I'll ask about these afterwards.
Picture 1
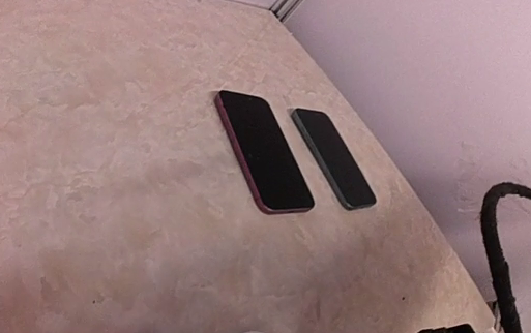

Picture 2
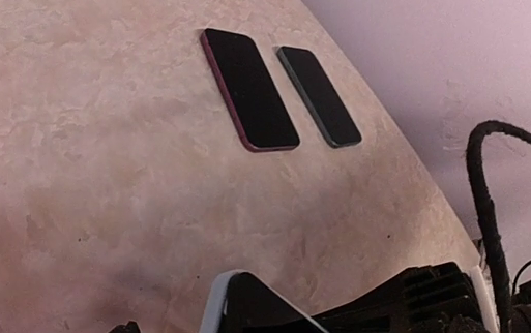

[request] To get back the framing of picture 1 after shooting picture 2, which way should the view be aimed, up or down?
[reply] Up.
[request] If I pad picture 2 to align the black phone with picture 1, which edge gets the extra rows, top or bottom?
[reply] Top.
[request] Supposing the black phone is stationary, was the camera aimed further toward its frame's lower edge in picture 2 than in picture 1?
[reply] Yes.
